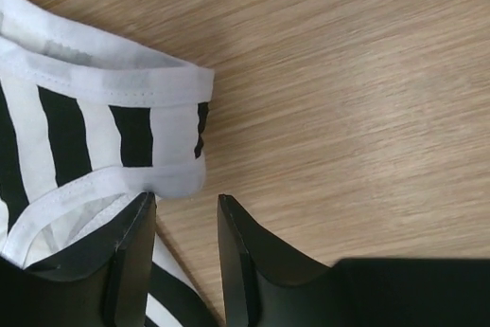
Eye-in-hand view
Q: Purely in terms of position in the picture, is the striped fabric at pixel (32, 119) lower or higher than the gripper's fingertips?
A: higher
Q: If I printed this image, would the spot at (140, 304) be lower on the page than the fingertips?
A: yes
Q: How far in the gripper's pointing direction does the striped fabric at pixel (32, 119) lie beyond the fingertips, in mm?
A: 38
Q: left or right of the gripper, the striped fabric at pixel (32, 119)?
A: left
